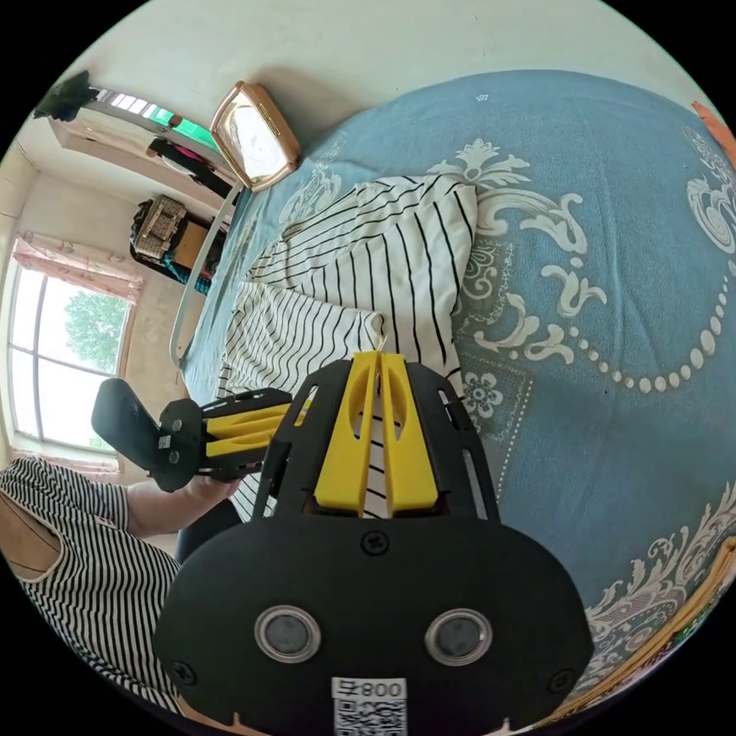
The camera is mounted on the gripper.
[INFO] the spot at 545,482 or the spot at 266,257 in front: The spot at 545,482
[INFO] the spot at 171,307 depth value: 2372 millimetres
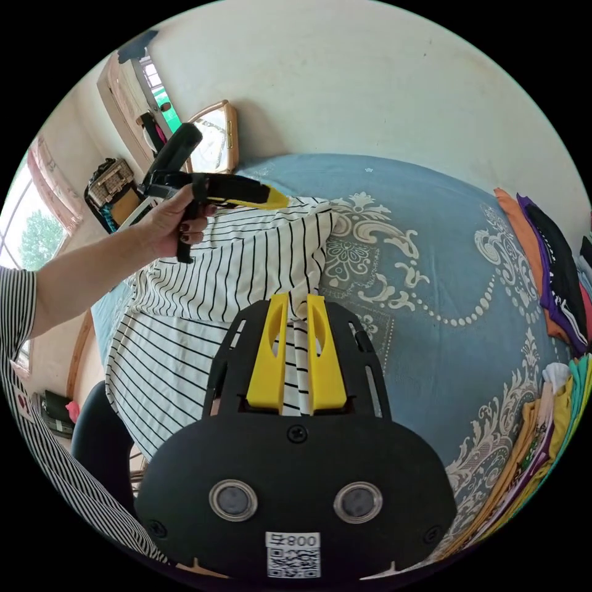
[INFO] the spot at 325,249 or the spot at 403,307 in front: The spot at 403,307
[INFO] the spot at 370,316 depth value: 236 millimetres
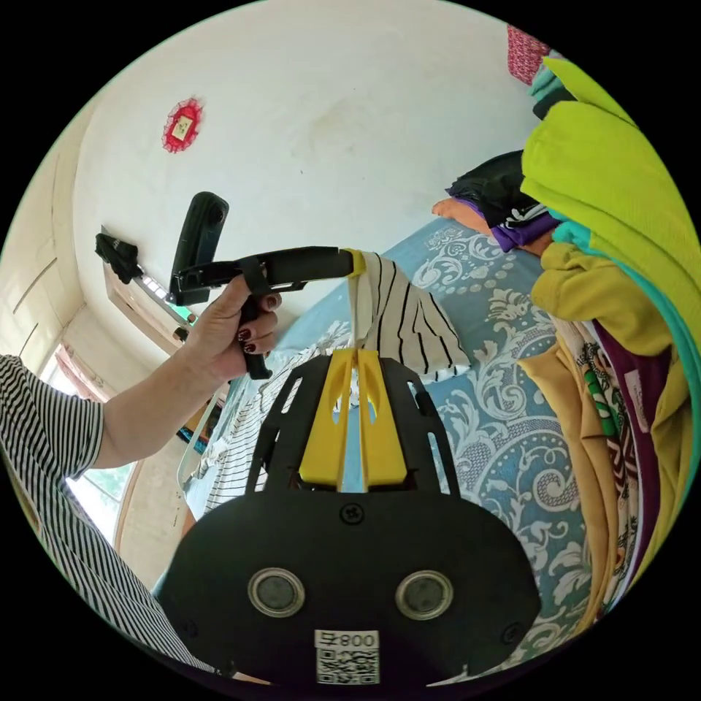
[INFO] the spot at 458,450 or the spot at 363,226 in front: The spot at 458,450
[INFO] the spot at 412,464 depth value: 61 millimetres
